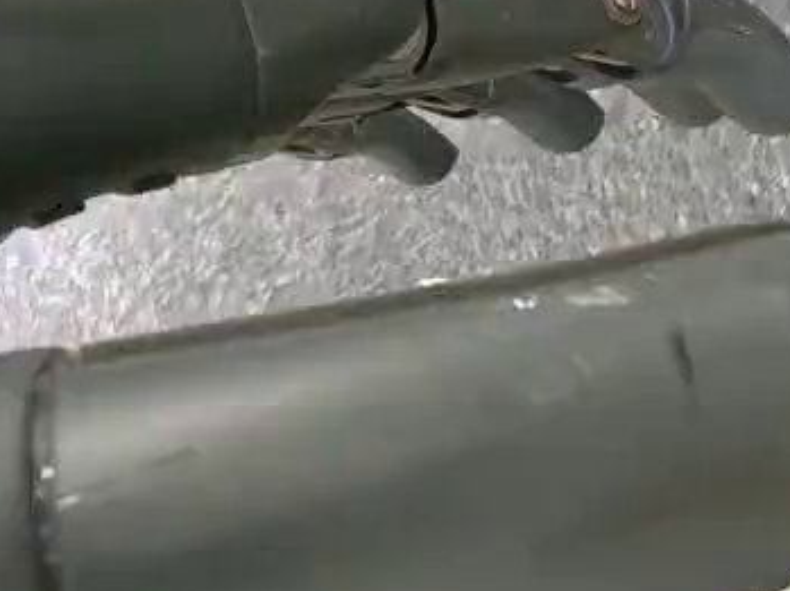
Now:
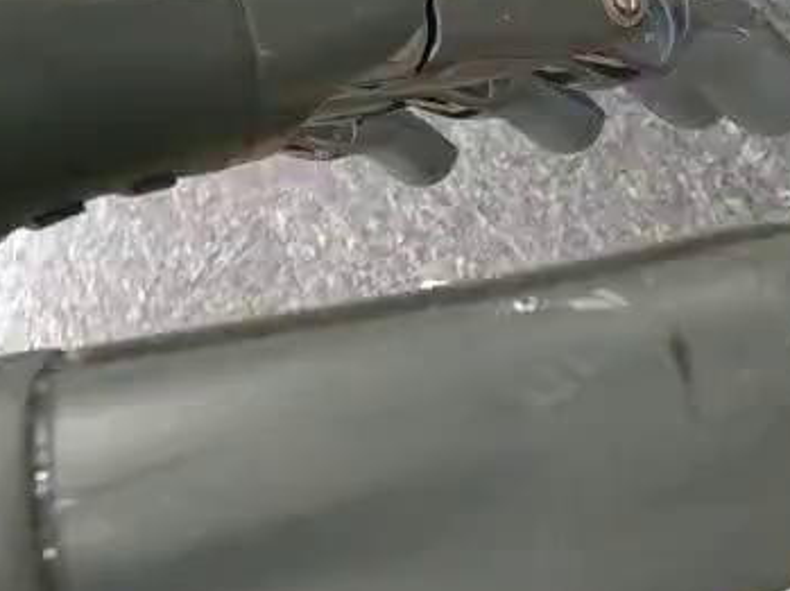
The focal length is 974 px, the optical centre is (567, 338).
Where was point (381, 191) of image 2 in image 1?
hidden
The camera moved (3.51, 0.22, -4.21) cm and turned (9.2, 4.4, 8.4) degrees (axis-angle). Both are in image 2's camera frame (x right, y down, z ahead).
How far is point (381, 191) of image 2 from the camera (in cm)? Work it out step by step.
Same point in image 1: hidden, so can't triangulate
Estimated depth ~ 93.6 cm
